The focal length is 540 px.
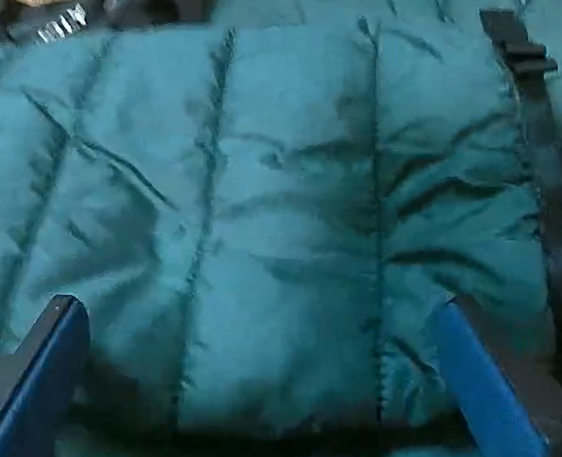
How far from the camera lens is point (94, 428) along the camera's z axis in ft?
0.437

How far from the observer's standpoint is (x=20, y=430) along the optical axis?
77mm

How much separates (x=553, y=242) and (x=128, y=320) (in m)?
0.111

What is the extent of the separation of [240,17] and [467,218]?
0.123m

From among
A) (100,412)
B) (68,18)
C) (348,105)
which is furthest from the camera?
(68,18)

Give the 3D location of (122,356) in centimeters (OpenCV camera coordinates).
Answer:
(-4.1, 3.4, 13.5)

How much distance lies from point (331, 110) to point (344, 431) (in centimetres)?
9.1

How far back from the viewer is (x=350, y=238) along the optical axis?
145 millimetres

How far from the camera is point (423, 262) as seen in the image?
13.9 cm

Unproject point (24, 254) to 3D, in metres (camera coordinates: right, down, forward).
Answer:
(-0.071, 0.009, 0.139)

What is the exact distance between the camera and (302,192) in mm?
150

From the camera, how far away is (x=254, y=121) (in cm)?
15.9

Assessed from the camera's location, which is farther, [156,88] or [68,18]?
[68,18]

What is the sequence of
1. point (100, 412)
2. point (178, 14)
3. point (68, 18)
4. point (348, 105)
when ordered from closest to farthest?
point (100, 412), point (348, 105), point (178, 14), point (68, 18)

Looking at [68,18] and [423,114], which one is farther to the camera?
[68,18]

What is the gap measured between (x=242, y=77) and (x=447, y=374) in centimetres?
10.8

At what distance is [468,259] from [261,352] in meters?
0.058

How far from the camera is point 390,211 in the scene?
146 mm

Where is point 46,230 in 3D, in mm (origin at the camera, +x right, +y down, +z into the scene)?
(-66, 2, 143)

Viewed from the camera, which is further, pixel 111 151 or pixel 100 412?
pixel 111 151

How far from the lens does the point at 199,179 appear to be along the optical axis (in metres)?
0.154

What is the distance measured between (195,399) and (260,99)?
9.0cm

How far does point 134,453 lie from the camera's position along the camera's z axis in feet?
0.425
